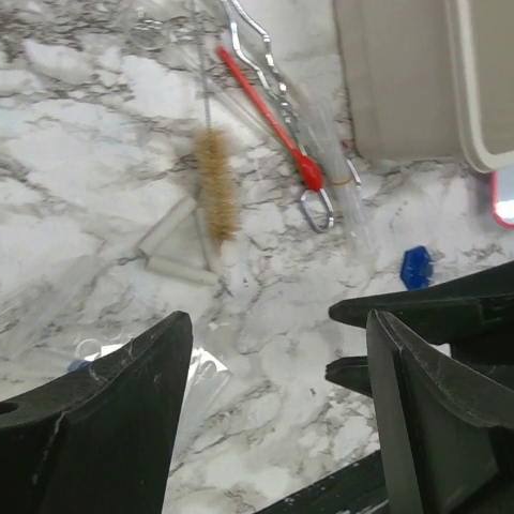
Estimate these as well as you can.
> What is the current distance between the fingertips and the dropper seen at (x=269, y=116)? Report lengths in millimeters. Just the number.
280
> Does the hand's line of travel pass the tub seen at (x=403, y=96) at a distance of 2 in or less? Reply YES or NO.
NO
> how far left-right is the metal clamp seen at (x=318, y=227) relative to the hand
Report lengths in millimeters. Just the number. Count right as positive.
23
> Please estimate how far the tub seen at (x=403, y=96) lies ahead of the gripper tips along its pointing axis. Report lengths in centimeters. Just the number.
27.7
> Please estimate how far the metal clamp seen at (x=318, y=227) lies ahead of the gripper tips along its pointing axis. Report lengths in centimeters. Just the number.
22.6
